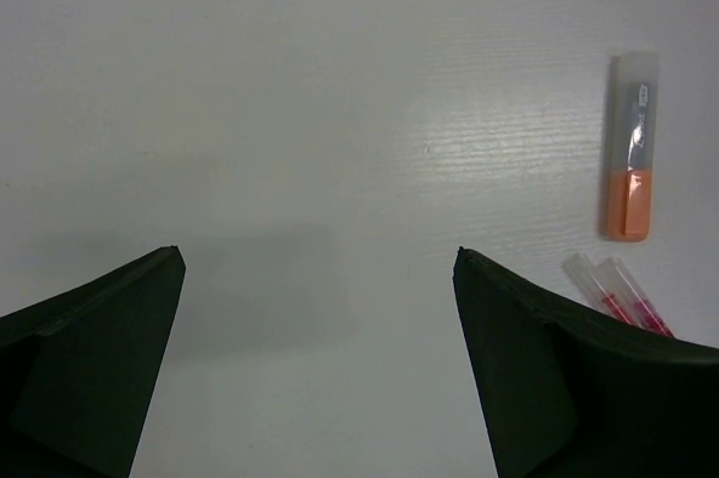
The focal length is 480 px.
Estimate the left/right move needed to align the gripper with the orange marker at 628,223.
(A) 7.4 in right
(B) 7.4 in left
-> A
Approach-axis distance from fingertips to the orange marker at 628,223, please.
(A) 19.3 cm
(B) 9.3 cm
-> B
